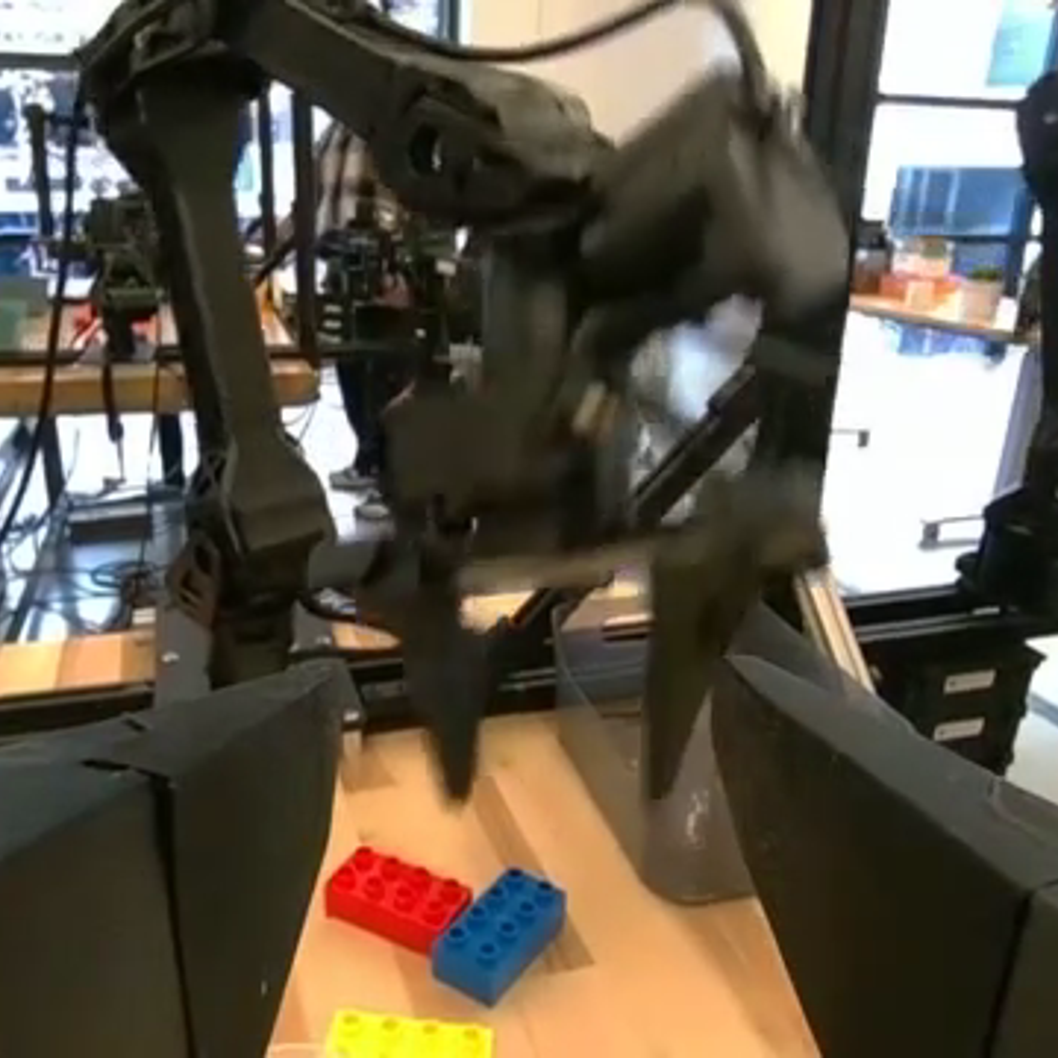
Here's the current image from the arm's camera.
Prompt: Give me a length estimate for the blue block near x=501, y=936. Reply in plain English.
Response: In real life, the blue block near x=501, y=936 is about 65 mm long.

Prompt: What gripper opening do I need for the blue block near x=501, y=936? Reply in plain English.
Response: The width across the blue block near x=501, y=936 works out to 35 mm.

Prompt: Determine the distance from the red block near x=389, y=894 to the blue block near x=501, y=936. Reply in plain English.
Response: The segment joining the red block near x=389, y=894 and the blue block near x=501, y=936 has a length of 59 mm.

